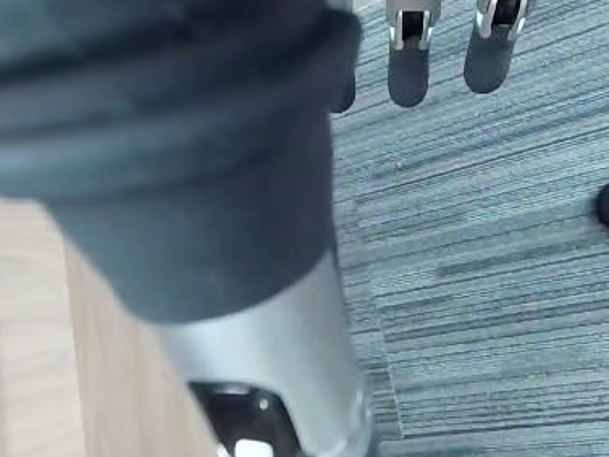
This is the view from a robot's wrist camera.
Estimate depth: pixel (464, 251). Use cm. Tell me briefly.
It's 59.7 centimeters away.
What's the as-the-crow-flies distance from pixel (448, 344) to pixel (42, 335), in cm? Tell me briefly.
I get 58.2 centimeters.
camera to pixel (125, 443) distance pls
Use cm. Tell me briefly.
Close to 74.7 centimeters.
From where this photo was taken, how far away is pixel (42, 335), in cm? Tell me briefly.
Its depth is about 76.5 centimeters.
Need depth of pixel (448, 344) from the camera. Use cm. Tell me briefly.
60.5 centimeters or so.
